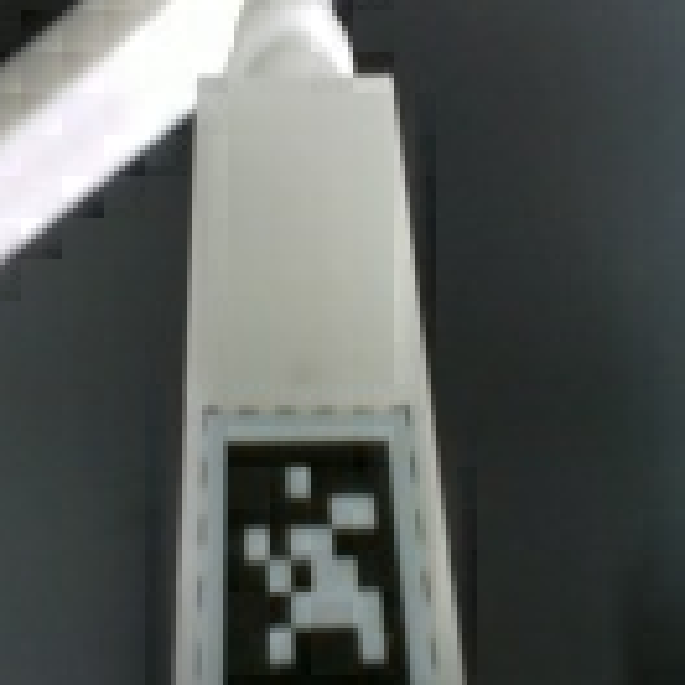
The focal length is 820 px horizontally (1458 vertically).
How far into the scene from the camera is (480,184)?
308mm

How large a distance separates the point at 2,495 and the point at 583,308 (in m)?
0.235

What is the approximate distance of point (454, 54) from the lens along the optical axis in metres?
0.287

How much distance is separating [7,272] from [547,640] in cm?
27.1

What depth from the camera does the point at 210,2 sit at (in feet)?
0.763

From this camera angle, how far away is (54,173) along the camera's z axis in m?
0.241

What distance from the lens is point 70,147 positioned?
0.785 feet

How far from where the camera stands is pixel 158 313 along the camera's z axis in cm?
29.8

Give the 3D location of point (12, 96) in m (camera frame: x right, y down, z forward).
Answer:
(-0.099, -0.042, 0.241)

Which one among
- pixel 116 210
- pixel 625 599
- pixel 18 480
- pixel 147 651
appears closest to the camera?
pixel 116 210

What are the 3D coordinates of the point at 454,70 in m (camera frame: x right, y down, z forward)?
(0.038, -0.053, 0.289)

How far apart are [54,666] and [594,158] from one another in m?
0.251

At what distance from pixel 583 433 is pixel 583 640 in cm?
8.1

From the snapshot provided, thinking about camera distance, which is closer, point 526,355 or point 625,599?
point 526,355

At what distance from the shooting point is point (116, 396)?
0.306 m

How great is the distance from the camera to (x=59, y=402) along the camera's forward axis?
30.2 cm

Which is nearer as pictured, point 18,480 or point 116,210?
point 116,210

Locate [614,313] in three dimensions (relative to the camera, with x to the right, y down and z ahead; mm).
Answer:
(110, -6, 343)

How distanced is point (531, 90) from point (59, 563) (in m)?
0.212

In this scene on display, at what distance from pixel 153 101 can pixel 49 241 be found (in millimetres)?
64

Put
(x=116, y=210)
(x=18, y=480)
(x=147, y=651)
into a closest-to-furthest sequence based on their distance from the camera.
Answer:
(x=116, y=210) < (x=18, y=480) < (x=147, y=651)

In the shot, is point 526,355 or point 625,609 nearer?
point 526,355

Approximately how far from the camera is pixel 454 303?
325mm
